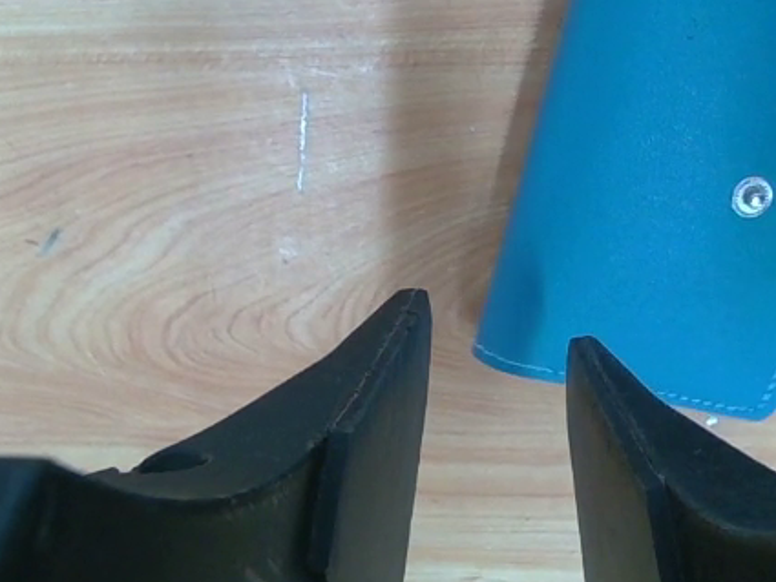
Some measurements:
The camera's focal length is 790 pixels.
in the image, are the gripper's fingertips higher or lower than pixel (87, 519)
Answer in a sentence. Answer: The gripper's fingertips are higher in the image.
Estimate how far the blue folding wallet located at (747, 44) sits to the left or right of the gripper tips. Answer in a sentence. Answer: In the left-right direction, the blue folding wallet is displaced from the claw by 5.1 cm to the right.
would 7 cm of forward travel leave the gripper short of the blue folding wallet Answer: No.
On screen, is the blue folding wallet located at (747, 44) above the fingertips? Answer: Yes.
